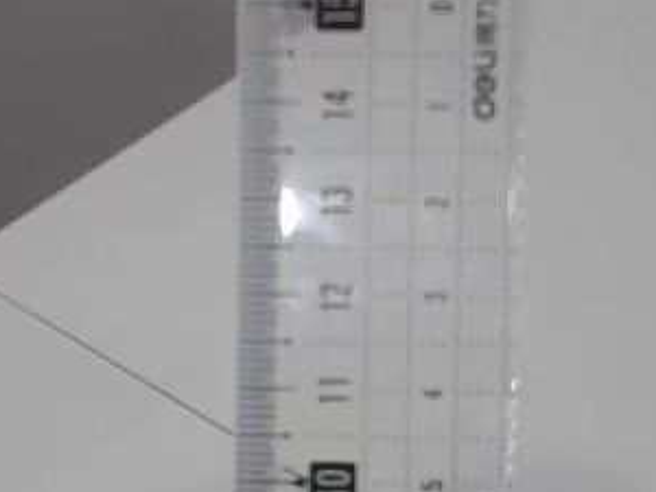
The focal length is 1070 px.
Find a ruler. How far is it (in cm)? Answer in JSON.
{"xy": [379, 64], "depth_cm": 11.1}
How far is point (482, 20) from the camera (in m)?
0.111
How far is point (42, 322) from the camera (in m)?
0.686
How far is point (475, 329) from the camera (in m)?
0.114
